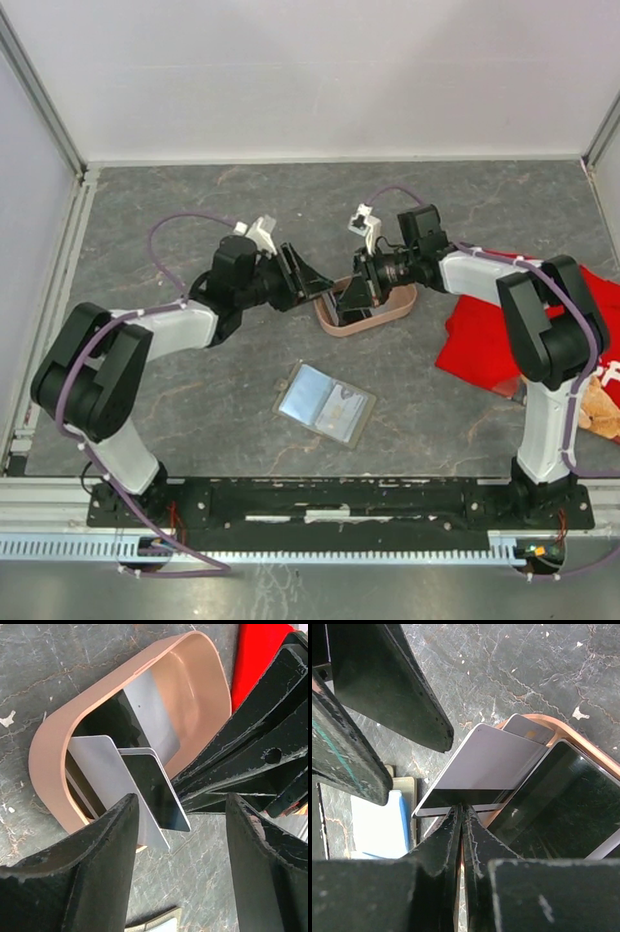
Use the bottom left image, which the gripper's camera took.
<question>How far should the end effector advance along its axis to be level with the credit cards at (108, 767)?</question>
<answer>About 28 millimetres.</answer>
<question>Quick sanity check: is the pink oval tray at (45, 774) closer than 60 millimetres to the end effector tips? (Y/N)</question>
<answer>N</answer>
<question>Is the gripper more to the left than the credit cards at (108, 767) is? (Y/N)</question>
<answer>N</answer>
